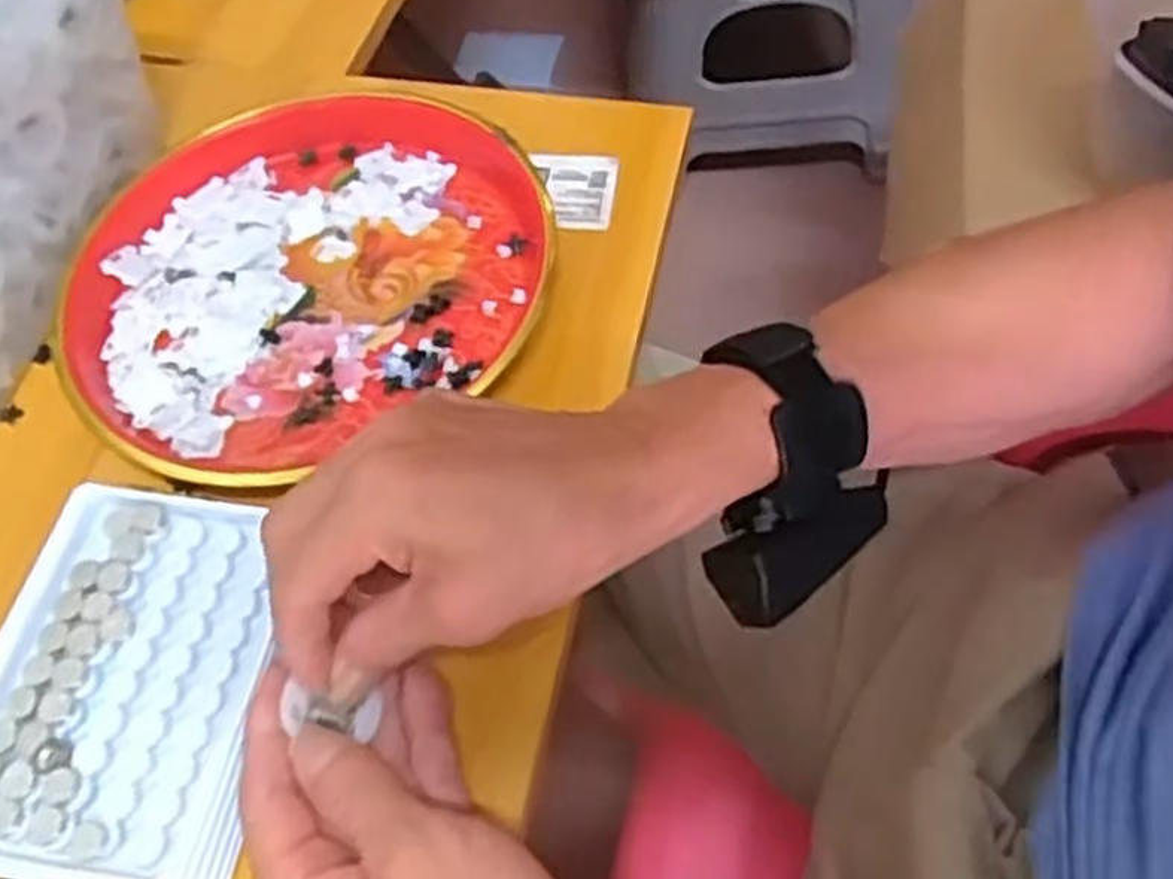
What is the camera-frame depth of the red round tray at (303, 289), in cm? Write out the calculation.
Edge pixels: (65, 289), (545, 289)
Real span parallel to the image plane ≈ 22.5 cm
Apparent span = 545 - 65 = 480 px
Focal length ≈ 1100 px
Depth = focal length × real span / apparent span = 1100 × 22.5 / 480 = 51.6 cm
